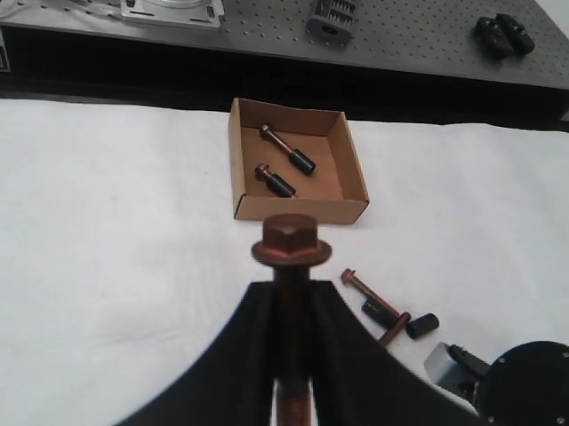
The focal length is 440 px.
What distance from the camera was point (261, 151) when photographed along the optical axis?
0.569 meters

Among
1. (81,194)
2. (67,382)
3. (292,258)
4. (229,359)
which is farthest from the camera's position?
(81,194)

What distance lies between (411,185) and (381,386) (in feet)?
1.874

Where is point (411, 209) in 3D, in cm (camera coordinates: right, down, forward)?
(16.9, 2.0, 58.8)

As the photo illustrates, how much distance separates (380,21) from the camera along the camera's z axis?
0.742 metres

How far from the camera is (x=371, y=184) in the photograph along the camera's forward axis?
59.5 cm

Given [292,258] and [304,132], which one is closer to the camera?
[292,258]

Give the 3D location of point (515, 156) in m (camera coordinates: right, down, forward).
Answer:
(0.375, -0.061, 0.722)

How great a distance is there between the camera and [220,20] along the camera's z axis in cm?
61.4

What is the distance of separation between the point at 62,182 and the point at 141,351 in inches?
7.91

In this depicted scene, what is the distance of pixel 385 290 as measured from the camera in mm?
501

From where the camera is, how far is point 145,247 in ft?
1.480

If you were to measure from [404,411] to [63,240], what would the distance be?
43.8 centimetres

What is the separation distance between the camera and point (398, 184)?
0.608 metres

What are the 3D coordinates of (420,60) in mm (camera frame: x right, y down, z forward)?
(218, -214, 708)

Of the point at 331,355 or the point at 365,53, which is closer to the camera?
the point at 331,355

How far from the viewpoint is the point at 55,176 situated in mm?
470

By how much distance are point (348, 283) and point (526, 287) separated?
0.818ft

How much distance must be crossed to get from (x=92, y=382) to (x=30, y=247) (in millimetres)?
143

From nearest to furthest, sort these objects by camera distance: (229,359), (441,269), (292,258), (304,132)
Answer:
(229,359) < (292,258) < (441,269) < (304,132)

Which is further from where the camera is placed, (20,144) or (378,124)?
(378,124)

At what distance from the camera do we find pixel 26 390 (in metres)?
0.353

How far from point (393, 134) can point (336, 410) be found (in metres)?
0.631
